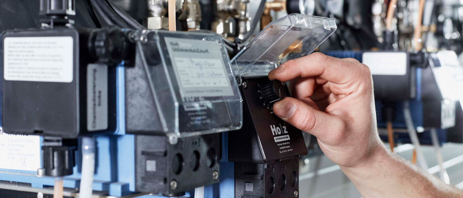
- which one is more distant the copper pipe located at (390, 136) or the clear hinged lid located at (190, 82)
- The copper pipe
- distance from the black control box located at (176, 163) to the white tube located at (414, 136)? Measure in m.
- 0.735 m
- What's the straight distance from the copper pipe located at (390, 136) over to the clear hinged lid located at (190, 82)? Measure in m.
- 0.735 m
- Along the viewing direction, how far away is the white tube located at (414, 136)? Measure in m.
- 1.361 m
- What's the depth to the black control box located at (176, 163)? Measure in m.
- 0.745 m
